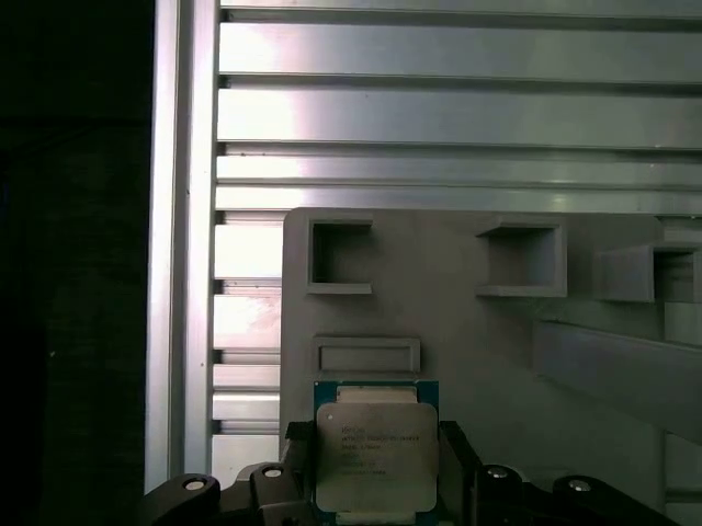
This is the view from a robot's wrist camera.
[request] Less than 70 millimetres between the lens and the cpu at (377, 437)? Yes or no?
[reply] no
[request] what is distance of the grey tray at (482, 362) to the camera
Reply in plain English.
[reply] About 243 millimetres.
[request] From where this photo was taken, how far away is the surface at (45, 445)? Reply in plain English.
[reply] The camera is 1056 millimetres from the surface at (45, 445).
[request] What's nearer the camera in this picture, the surface at (131, 490) or the surface at (582, 496)? Reply in plain English.
[reply] The surface at (582, 496) is nearer the lens.
[request] Straight-line distance, the cpu at (377, 437) to the surface at (69, 242)? Reply in plain English.
[reply] Roughly 1172 millimetres.
